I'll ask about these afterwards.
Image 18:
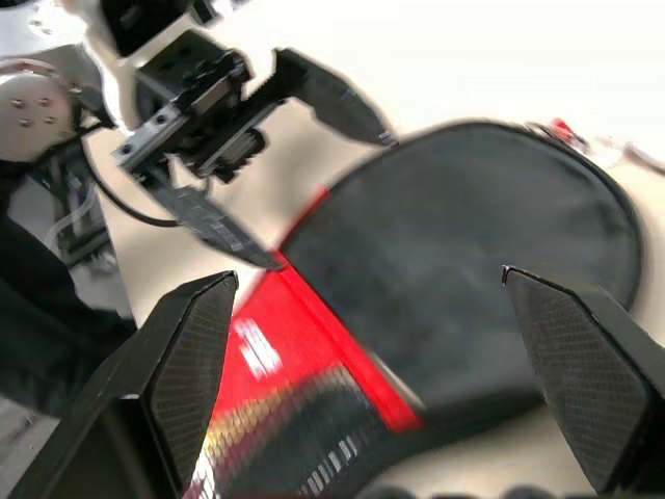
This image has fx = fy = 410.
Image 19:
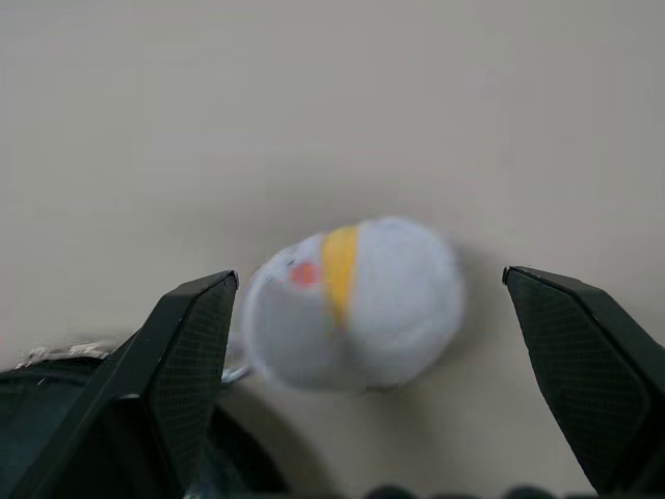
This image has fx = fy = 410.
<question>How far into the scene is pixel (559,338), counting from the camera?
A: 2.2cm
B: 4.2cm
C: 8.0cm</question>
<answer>C</answer>
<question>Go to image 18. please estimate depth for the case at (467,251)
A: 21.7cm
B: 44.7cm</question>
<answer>A</answer>
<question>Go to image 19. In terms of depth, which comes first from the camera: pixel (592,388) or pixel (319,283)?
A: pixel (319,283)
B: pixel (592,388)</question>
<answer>B</answer>
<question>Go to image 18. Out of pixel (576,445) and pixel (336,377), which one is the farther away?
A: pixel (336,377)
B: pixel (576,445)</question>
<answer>A</answer>
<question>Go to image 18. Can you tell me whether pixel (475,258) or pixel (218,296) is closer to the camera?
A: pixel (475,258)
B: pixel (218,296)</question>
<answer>B</answer>
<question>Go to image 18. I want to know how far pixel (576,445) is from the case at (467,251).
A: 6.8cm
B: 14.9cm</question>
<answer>B</answer>
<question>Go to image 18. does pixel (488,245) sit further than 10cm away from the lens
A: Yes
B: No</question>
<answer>A</answer>
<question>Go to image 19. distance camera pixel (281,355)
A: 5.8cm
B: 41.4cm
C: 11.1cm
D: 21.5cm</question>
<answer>C</answer>
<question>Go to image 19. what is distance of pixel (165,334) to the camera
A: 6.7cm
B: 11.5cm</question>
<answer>A</answer>
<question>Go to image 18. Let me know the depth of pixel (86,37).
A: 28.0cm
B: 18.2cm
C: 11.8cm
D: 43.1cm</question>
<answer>B</answer>
